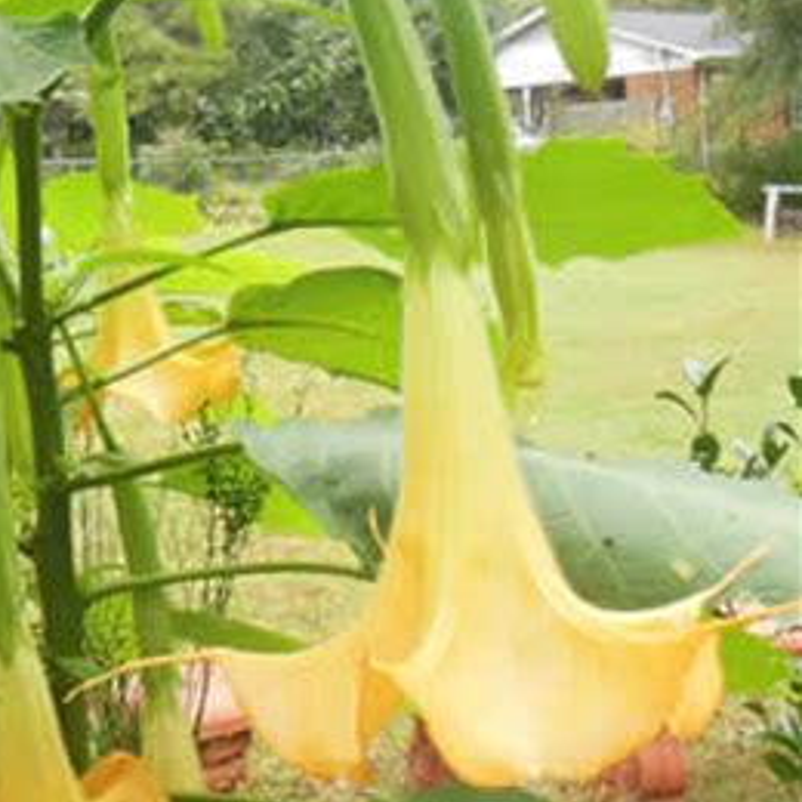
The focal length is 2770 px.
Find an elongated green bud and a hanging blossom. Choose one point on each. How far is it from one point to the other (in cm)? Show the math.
Elongated green bud: pixel (482, 128), depth ≈ 89.1 cm
Hanging blossom: pixel (482, 603), depth ≈ 84.5 cm
Gap across the image ≈ 14.9 cm
Depth gap = 89.1 − 84.5 = 4.6 cm
Total distance = √(gap across the image² + depth gap²) = √(14.9² + 4.6²) = 15.6 cm
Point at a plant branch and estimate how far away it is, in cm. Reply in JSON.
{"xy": [47, 436], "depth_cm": 117.0}
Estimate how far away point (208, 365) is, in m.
1.303
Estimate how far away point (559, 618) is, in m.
0.838
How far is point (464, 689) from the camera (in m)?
0.823
